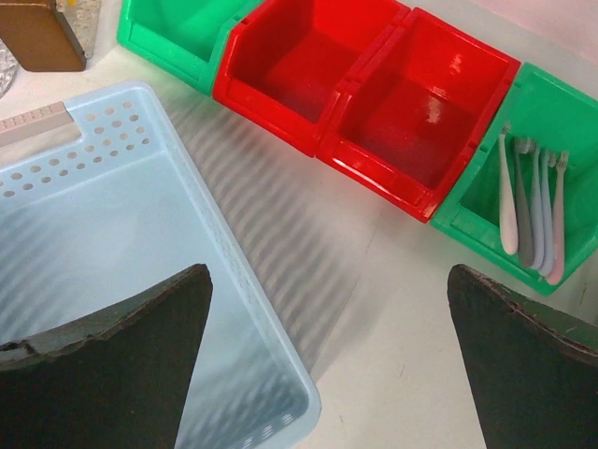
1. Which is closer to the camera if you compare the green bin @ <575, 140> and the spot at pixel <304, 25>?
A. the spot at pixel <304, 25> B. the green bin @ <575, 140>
B
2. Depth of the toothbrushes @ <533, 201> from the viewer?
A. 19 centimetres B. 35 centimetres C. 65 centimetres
B
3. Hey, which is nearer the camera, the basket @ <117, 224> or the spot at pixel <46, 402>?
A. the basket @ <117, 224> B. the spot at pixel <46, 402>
B
